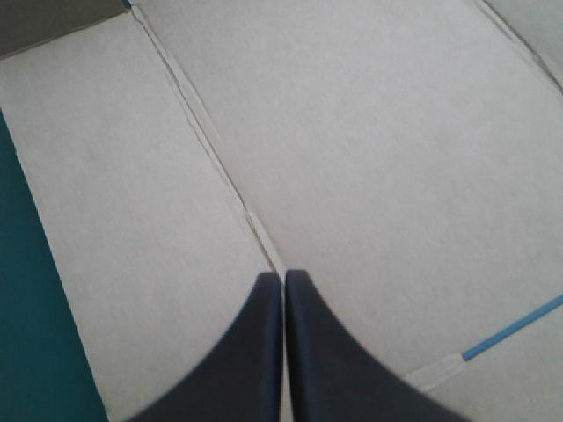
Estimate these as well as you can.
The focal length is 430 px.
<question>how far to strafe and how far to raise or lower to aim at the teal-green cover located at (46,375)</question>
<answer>The offset is 12cm left and 10cm down.</answer>
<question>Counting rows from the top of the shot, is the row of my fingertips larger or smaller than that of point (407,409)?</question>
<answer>The row number is smaller for the fingertips.</answer>
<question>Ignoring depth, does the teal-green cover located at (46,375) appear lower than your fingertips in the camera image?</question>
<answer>Yes.</answer>
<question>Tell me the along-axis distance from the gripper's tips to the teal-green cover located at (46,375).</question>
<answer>8cm ahead.</answer>
